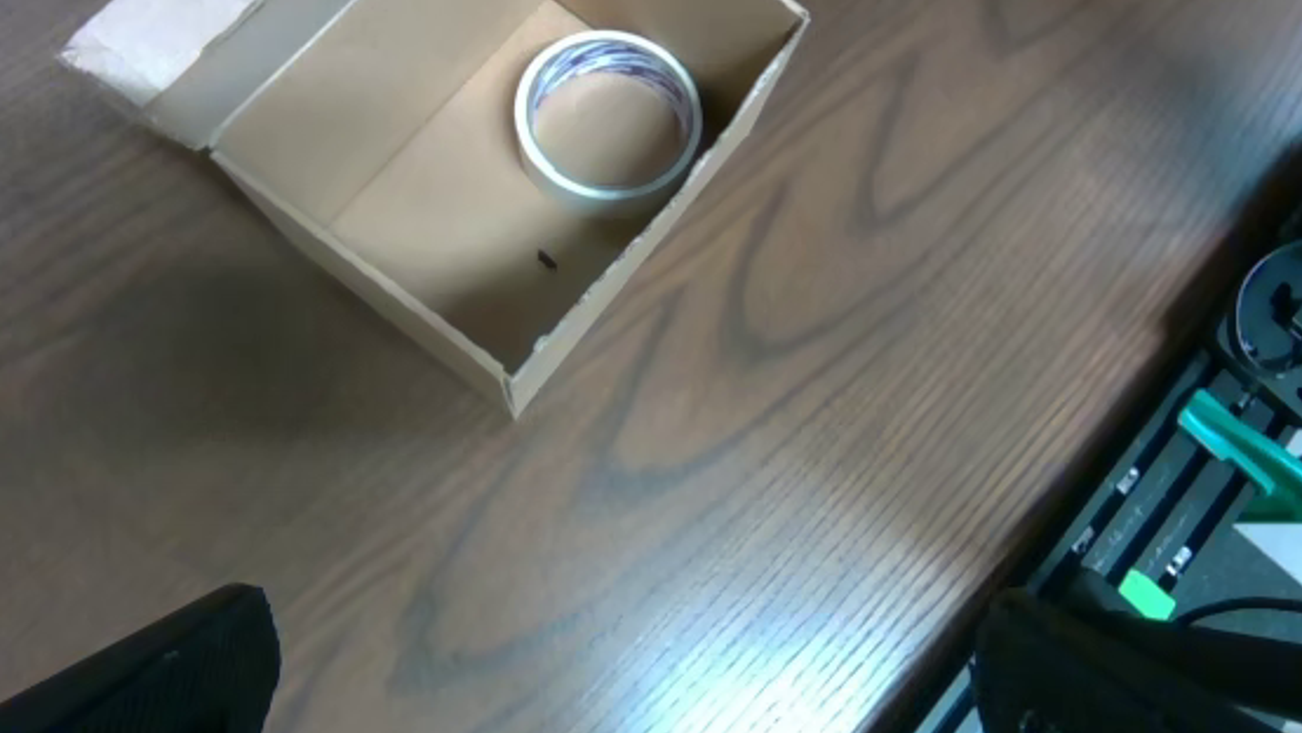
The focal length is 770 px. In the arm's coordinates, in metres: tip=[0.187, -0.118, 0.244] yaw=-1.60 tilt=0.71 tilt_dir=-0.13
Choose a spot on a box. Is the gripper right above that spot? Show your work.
Box: pixel (318, 55)
Going straight down, the gripper lands at: (565, 572)
Error right in the image ~ -0.101 m
Error up in the image ~ 0.191 m
Image right, in the arm's axes = (cos(yaw), sin(yaw)) = (cos(-1.60), sin(-1.60)) = (-0.029, -1.000)
Image up, in the arm's axes = (-sin(yaw), cos(yaw)) = (1.000, -0.029)
Move = error right * image right + error up * image up = -0.101 * (-0.029, -1.000) + 0.191 * (1.000, -0.029) = (0.194, 0.095) m
Goal = tip + move = (0.187, -0.118) + (0.194, 0.095) = (0.381, -0.023) m
Distance to move = sqrt(0.194**2 + 0.095**2) = 0.216 m
Lined up (within 0.02 m)? 0.216 >= 0.02, so no
